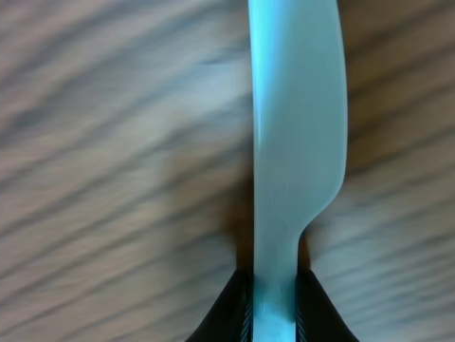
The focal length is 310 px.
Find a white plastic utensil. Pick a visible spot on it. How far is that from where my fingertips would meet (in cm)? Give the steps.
Where the fingertips would meet: at (271, 283), depth ≈ 9.5 cm
White plastic utensil: at (297, 37), depth ≈ 6.6 cm
Forward = object depth − fingertip depth = 6.6 − 9.5 = -2.9 cm
Right of the fingertips ≈ 0.6 cm
Down from the fingertips ≈ -6.3 cm
Straight-line distance = √(forward² + right² + down²) = √((-2.9)² + 0.6² + (-6.3)²) = 7.0 cm
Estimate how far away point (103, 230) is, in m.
0.090
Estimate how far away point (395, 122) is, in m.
0.076
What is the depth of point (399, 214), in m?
0.086
